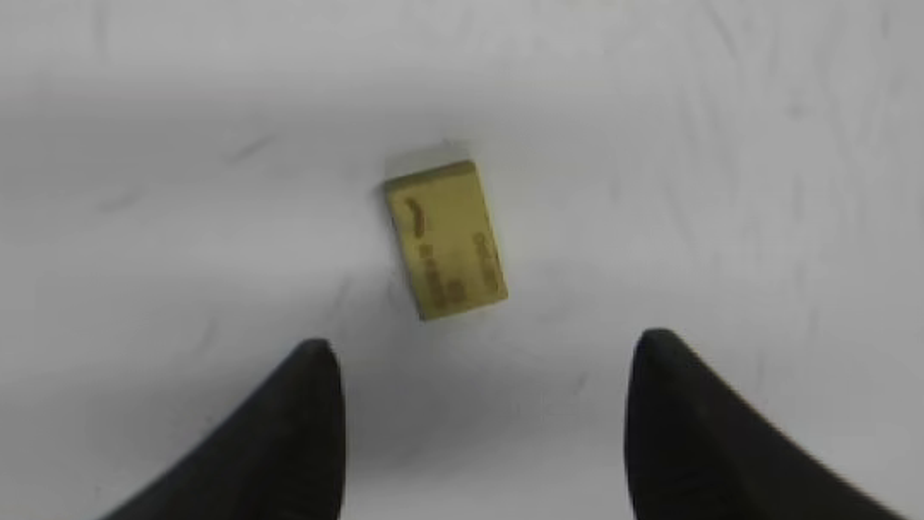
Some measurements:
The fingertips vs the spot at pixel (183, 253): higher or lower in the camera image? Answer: The fingertips are lower in the camera image.
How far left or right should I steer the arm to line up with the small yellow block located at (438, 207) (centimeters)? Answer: Measured left/right from the fingertips, the small yellow block located at (438, 207) sits 1.0 centimeters left.
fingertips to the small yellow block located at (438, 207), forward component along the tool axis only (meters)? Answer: The axial distance from the jaws to the small yellow block located at (438, 207) is 0.071 meters.
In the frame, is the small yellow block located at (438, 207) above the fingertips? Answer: Yes.
